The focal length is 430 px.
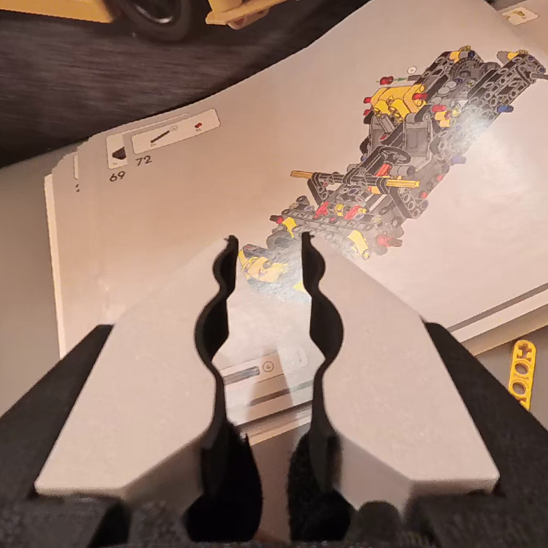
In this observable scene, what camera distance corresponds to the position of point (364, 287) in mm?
105

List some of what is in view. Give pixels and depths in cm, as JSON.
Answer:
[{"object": "open instruction booklet", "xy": [486, 208], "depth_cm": 18.1}]

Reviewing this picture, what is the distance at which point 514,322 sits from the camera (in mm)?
171

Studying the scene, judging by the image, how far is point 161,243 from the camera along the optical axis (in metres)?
0.222

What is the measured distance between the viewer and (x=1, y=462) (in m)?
0.066

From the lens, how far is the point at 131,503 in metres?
0.062

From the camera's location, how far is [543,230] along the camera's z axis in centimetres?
16.8

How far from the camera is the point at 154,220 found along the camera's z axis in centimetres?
23.0

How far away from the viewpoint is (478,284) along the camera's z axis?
0.565 feet
